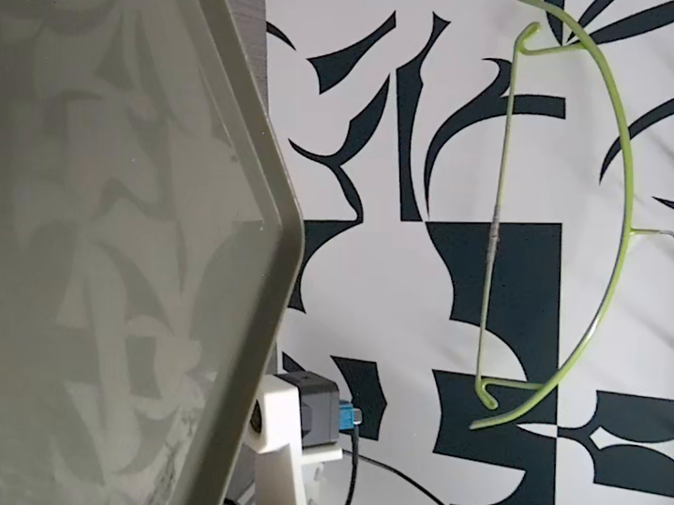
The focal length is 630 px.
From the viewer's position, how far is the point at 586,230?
28.83 inches

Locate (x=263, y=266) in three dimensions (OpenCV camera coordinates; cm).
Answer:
(-2.5, 0.4, 21.0)

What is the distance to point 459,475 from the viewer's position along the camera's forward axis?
2.683 feet

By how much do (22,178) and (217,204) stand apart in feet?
0.243

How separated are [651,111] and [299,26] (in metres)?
0.366

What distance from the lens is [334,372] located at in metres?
0.841

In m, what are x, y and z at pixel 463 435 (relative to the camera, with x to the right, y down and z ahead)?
(0.135, 0.201, 0.806)

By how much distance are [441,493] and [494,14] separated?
0.518m

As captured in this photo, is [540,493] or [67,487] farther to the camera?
[540,493]

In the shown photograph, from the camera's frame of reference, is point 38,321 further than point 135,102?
No

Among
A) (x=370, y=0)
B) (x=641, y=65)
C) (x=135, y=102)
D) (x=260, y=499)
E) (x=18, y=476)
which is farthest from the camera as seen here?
(x=370, y=0)

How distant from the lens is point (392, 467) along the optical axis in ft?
2.761

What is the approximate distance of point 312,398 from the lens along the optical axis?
0.316m

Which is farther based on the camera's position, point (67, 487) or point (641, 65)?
point (641, 65)

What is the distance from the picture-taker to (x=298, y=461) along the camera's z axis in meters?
0.303

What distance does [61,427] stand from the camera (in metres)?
0.119

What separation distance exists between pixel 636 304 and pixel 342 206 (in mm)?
307

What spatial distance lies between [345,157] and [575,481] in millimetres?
417

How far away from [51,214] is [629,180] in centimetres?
65.1

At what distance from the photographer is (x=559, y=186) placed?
73.2 centimetres

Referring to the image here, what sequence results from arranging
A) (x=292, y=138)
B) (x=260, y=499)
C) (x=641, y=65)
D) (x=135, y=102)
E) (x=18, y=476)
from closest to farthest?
(x=18, y=476)
(x=135, y=102)
(x=260, y=499)
(x=641, y=65)
(x=292, y=138)

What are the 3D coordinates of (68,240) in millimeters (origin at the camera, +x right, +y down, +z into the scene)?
(-53, -2, 116)

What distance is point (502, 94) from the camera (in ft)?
2.399
